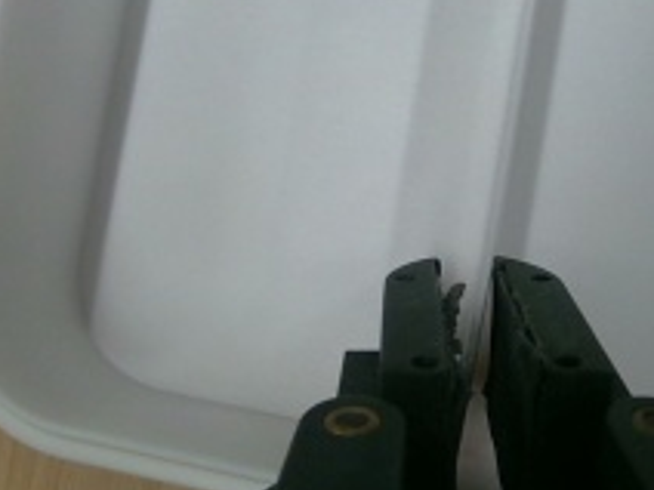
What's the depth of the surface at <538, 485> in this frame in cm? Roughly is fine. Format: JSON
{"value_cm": 7}
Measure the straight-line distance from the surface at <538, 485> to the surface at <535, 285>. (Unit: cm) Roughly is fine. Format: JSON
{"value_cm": 3}
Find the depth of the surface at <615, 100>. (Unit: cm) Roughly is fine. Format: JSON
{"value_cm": 12}
